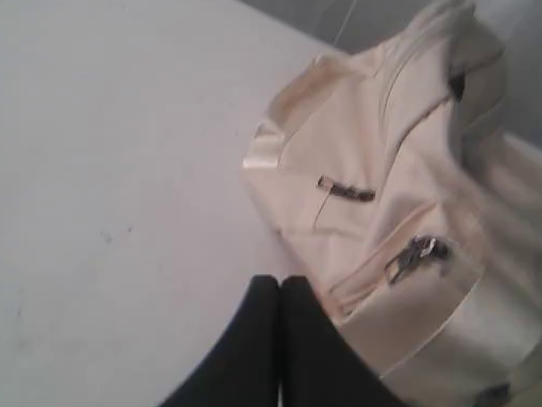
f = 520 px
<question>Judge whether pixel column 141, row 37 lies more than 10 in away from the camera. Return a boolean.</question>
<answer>True</answer>
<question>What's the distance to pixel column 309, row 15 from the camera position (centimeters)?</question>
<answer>63.5</answer>
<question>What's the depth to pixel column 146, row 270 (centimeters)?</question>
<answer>29.2</answer>
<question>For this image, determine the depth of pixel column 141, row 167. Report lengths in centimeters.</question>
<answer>34.9</answer>
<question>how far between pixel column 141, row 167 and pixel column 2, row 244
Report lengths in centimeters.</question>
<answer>10.7</answer>
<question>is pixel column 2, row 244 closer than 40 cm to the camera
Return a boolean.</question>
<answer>True</answer>
